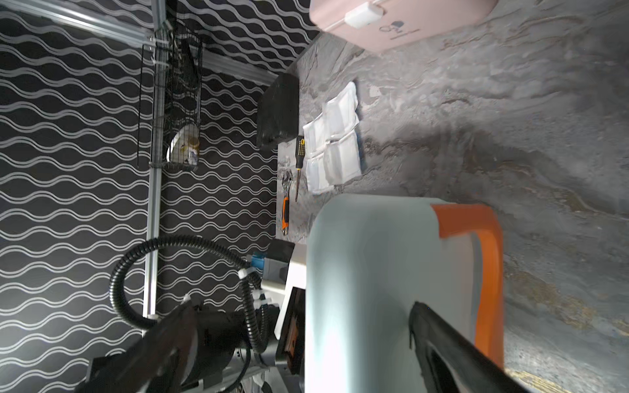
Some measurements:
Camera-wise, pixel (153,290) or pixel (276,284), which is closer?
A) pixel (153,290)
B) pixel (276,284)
B
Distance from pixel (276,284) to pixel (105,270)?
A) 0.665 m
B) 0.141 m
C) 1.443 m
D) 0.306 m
A
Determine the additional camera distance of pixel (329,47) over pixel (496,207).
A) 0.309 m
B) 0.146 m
A
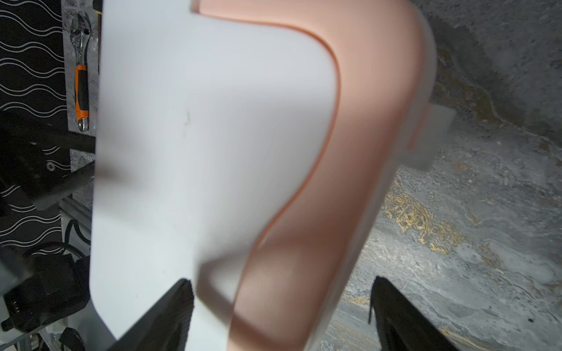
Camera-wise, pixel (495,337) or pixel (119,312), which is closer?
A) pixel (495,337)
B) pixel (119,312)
B
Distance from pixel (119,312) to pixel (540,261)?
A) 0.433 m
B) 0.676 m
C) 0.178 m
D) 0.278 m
D
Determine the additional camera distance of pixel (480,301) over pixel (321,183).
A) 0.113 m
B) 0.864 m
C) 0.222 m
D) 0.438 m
A
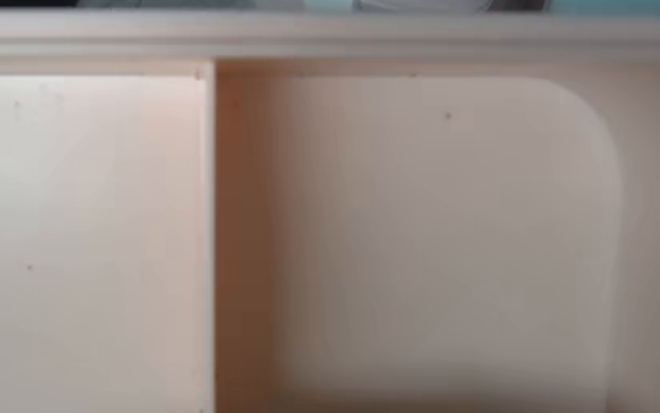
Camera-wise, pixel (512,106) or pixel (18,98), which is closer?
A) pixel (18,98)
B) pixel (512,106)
A
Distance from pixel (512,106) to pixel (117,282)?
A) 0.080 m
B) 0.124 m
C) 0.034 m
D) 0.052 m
A
